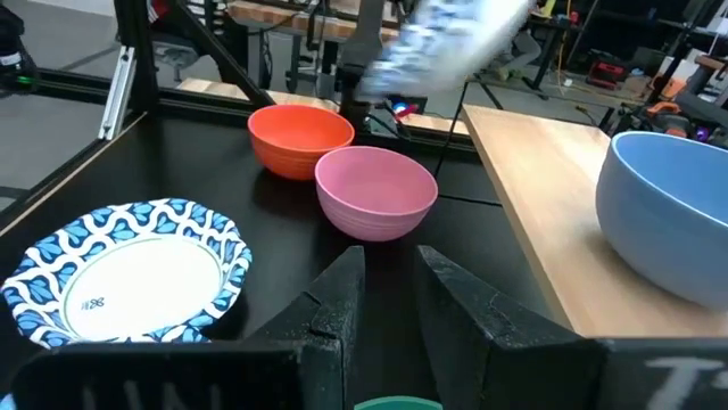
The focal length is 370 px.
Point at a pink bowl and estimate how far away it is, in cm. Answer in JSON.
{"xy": [375, 187], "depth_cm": 51.5}
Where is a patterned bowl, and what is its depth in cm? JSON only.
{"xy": [132, 277], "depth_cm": 35.1}
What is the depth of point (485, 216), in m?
0.560
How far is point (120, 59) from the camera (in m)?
0.590
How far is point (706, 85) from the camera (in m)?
2.972
